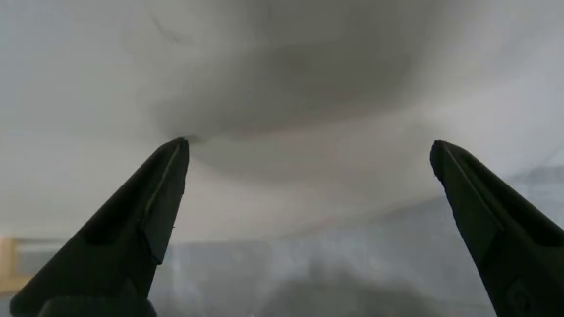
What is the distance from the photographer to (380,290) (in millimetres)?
643

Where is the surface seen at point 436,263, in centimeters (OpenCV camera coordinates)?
(29.2, 19.8, 59.9)

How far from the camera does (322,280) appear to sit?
2.287ft

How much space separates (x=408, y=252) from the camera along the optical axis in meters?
0.627

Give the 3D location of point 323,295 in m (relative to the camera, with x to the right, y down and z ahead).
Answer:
(0.092, 0.300, 0.702)

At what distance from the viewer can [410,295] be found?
24.14 inches

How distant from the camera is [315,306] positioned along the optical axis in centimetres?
70.8

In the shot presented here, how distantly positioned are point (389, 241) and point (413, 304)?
122 mm

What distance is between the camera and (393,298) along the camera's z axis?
0.629 metres

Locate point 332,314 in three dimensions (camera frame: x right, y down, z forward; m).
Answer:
(0.109, 0.334, 0.687)

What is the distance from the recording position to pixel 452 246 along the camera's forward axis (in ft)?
1.933

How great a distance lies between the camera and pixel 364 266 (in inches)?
26.23

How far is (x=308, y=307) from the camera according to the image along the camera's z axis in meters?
0.717
